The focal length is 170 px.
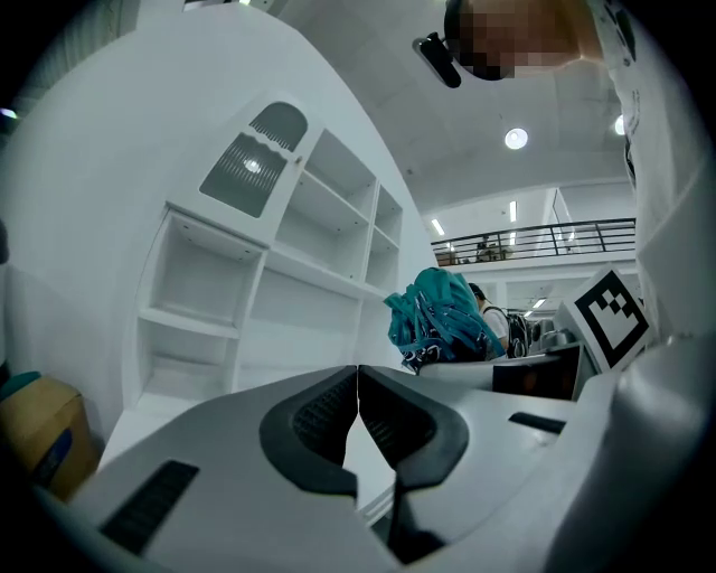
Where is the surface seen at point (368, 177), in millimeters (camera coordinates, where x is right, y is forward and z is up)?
(67, 899, 630)

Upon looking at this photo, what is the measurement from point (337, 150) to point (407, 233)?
1127 mm

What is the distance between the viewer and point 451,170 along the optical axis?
13.393 ft

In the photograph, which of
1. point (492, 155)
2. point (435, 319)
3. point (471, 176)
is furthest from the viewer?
point (471, 176)

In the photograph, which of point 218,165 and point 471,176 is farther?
point 471,176

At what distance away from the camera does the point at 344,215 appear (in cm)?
80.1

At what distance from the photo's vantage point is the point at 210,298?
51.7cm

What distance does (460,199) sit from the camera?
4542mm

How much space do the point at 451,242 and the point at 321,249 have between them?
4930 mm

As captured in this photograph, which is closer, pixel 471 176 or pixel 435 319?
pixel 435 319

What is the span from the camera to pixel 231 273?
22.65 inches

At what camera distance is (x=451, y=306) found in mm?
147

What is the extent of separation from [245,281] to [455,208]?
6154 millimetres

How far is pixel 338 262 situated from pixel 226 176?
630mm

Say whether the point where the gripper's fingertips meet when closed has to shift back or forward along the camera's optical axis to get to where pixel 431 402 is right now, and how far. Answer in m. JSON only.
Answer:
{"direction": "back", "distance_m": 0.046}

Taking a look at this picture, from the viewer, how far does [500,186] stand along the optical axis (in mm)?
3750

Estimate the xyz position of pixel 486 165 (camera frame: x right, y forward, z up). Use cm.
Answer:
(365.3, 350.6, 338.3)

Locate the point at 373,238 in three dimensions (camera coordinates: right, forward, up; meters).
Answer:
(0.091, 0.956, 0.261)

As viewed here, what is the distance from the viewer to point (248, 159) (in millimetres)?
402

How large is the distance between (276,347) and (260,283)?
11.65 inches

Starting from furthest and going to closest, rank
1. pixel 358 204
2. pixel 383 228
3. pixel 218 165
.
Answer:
pixel 383 228 → pixel 358 204 → pixel 218 165

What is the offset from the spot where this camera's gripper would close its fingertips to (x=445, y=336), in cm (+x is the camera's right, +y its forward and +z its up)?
(7.2, 2.9, 0.6)

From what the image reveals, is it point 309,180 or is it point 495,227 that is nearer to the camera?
point 309,180

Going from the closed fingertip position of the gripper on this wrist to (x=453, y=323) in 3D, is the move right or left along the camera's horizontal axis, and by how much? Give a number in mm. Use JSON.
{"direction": "right", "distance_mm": 80}

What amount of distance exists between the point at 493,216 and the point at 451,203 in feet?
4.919

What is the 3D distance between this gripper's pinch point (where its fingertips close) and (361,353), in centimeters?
96.0

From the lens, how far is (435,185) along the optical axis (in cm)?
459.6
